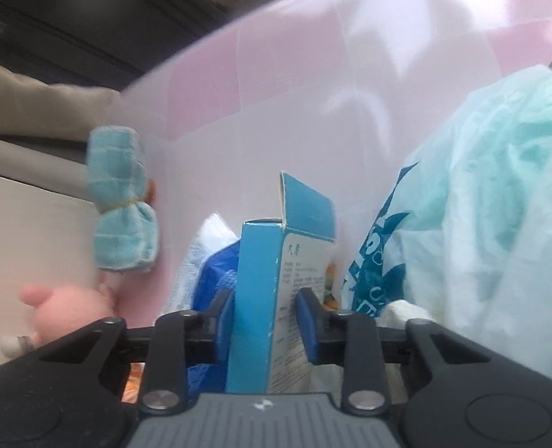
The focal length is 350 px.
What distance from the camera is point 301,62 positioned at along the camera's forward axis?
0.845 ft

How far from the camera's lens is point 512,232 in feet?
0.322

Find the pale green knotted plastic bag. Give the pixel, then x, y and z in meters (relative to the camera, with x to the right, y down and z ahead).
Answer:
(516, 211), at (0.083, -0.004, 0.100)

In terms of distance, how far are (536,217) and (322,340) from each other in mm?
80

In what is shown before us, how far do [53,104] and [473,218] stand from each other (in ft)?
1.338

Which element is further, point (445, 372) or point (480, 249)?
point (480, 249)

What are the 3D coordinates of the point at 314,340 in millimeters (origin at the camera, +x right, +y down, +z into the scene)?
(11, 33, 94)

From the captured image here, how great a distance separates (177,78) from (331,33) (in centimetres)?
18.5

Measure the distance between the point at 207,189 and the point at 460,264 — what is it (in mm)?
226

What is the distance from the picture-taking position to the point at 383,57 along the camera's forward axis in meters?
0.218

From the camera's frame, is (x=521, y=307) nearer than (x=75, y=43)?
Yes

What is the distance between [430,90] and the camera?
19.7 centimetres

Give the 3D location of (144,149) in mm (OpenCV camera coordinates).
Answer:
(-145, -82, 361)

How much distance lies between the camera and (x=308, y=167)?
24.2cm

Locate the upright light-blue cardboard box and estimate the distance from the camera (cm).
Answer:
(275, 285), 12.1 cm

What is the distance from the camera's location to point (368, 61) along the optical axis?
0.224 metres

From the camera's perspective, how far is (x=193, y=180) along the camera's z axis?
307 millimetres

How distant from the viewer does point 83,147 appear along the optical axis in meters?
0.392

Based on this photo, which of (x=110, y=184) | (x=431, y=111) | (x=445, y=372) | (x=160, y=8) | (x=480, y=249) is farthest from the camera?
(x=160, y=8)
